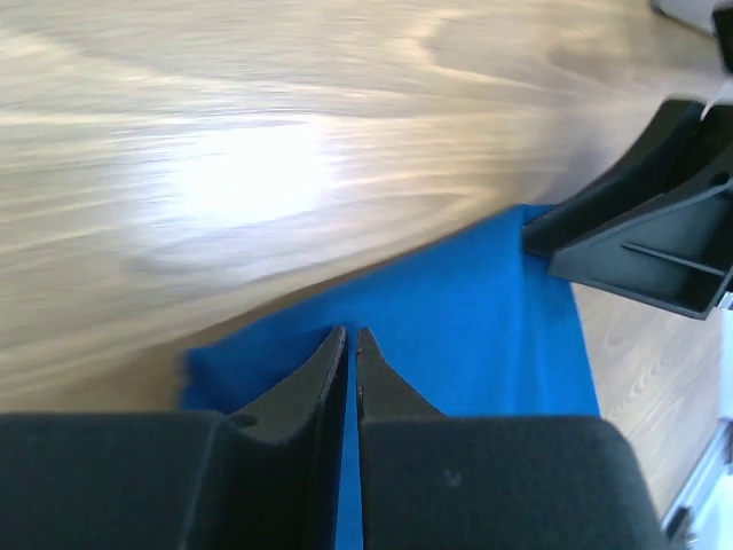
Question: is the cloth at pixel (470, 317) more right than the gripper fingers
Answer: yes

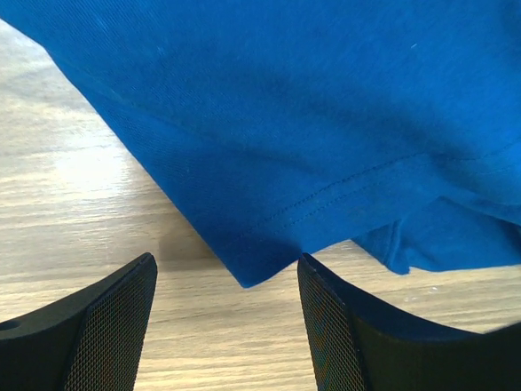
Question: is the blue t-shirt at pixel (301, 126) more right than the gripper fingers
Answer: yes

